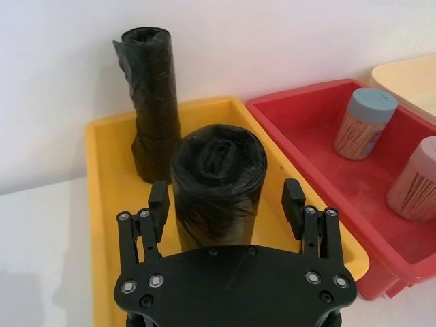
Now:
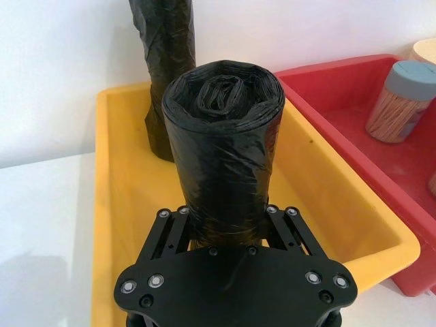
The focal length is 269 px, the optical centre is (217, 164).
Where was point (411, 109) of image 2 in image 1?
[370, 131]
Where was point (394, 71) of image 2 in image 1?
[354, 98]
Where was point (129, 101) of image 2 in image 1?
[116, 131]
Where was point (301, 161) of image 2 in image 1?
[274, 184]
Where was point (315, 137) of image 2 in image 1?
[285, 164]
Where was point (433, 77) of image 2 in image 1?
[386, 104]
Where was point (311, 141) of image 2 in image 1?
[281, 167]
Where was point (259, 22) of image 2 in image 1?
[234, 57]
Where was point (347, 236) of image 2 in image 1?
hidden
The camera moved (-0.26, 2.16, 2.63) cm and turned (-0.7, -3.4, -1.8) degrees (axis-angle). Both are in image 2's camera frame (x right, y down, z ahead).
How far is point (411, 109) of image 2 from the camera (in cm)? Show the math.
In image 1: (370, 131)
Lens distortion: small
Corrected for the turn = (370, 131) rotated by (0.7, 3.4, 1.8) degrees = (393, 132)
Disparity in y = 132 − 109 = 23 px
Pixels from centre = 132 − 164 = -32 px
Depth = (focal length × move down − pixels from centre × move ahead) / disparity = (269 × 2.16 − (-32) × 2.63) / 23 = (581.04 − (-84.16)) / 23 = 665.2 / 23 = 28.9 cm
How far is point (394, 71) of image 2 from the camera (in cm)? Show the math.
In image 1: (354, 98)
Lens distortion: small
Corrected for the turn = (354, 98) rotated by (0.7, 3.4, 1.8) degrees = (377, 97)
Disparity in y = 97 − 71 = 26 px
Pixels from centre = 97 − 164 = -67 px
Depth = (focal length × move down − pixels from centre × move ahead) / disparity = (269 × 2.16 − (-67) × 2.63) / 26 = (581.04 − (-176.21)) / 26 = 757.25 / 26 = 29.1 cm
